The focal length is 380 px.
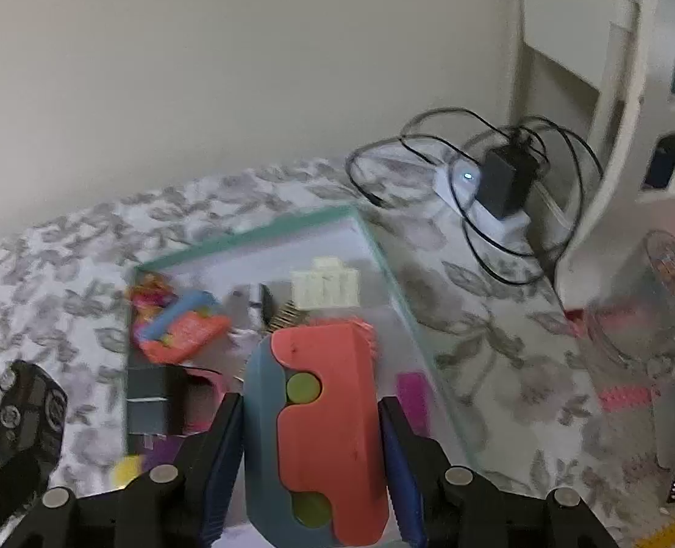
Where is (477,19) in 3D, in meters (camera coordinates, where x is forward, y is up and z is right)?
(0.398, 0.347, 0.195)

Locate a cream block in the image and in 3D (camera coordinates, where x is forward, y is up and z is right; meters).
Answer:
(325, 288), at (0.289, -0.011, -0.009)

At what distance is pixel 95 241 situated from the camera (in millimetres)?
428

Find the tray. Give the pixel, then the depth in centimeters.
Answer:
(398, 303), 30.6 centimeters

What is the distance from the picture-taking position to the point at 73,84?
379 mm

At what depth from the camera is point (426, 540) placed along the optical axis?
6.1cm

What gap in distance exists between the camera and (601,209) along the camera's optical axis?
254 mm

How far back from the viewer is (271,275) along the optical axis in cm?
35.7

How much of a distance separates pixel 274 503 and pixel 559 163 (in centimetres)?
59.2

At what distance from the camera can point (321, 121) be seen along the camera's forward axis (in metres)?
0.498

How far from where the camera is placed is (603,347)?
0.918ft

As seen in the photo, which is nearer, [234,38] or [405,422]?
[405,422]

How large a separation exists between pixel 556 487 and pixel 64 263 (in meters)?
0.589

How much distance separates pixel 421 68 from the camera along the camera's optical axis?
0.455m

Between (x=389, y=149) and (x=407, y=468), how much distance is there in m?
0.473

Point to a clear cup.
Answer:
[636, 321]

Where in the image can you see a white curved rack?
(666, 77)

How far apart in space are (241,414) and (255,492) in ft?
0.082

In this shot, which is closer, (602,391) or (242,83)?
(602,391)

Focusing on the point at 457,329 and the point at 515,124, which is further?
the point at 515,124

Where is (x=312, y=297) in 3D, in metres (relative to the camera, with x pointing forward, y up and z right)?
(0.290, -0.018, -0.019)
